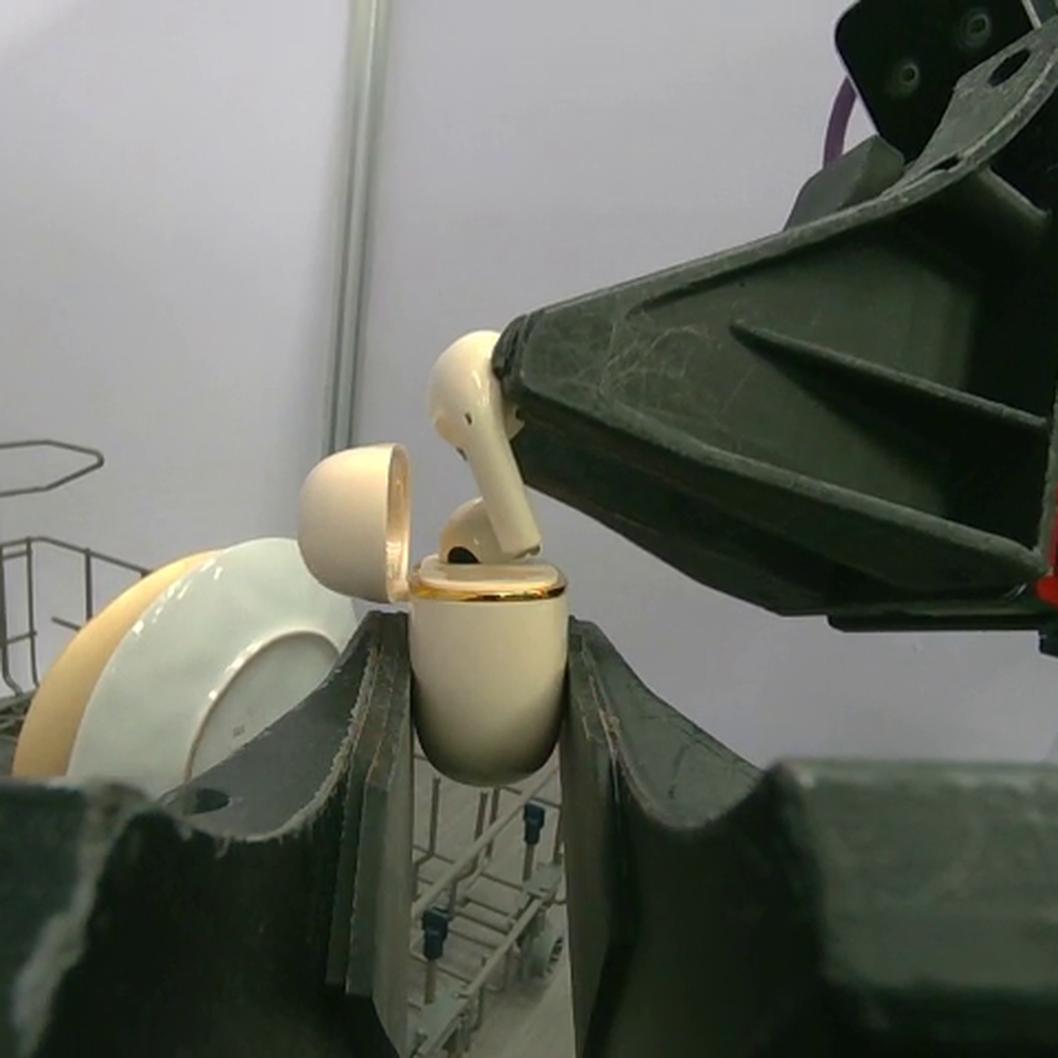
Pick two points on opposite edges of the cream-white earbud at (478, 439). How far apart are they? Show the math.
True size ≈ 3.0 cm
Edge pixels: (457, 340), (504, 555)
Apparent size = √((504 − 457)² + (555 − 340)²) = 220 px
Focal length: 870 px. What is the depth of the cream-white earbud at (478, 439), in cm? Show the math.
Distance = focal length × true size ÷ apparent size = 870 × 3.0 ÷ 220 = 11.9 cm
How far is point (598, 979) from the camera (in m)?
0.080
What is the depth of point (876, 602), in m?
0.151
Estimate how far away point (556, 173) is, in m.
0.850
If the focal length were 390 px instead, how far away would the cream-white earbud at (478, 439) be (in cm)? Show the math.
Distance = focal length × true size ÷ apparent size = 390 × 3.0 ÷ 220 = 5.3 cm
